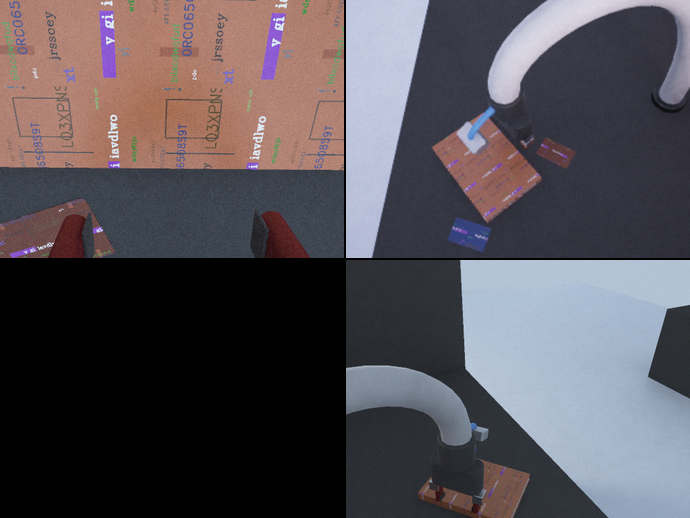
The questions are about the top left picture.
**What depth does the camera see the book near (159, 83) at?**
14.2 cm

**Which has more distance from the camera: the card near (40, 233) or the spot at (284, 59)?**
The card near (40, 233)

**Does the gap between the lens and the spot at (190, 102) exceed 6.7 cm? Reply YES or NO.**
YES

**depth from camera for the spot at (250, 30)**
13.5 cm

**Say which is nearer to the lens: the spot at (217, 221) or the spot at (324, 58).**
The spot at (324, 58)

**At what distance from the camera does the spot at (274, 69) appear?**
14.3 cm

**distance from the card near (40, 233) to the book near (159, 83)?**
14.3 cm

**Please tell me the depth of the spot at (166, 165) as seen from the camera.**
16.2 cm

